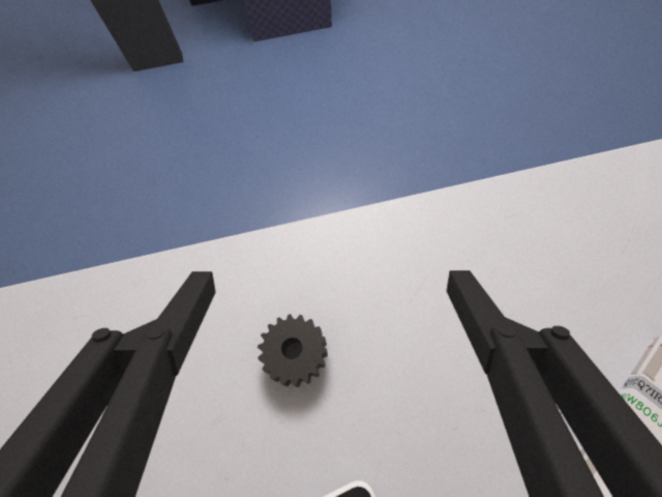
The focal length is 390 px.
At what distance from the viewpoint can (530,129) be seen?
113.4cm

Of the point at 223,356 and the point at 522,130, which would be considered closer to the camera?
the point at 223,356

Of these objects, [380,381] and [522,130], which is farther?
[522,130]

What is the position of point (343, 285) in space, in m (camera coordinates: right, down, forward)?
(0.010, 0.027, 0.286)

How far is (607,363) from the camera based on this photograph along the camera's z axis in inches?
10.21

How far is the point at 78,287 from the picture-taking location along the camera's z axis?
0.292m

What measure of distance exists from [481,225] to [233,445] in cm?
23.5

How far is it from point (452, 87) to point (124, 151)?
100.6 centimetres

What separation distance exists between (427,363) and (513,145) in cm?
103.5

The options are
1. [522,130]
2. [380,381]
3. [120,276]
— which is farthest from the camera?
[522,130]

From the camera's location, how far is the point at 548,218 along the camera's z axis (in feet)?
0.993

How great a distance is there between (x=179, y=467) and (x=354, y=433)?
0.111m

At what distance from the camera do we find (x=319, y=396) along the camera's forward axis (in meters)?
0.257

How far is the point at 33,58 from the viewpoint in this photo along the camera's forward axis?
1311mm

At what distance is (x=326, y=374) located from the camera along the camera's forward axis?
0.262 meters

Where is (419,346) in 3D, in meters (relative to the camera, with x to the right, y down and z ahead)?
(0.061, 0.067, 0.267)

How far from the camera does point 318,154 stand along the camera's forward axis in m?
1.121

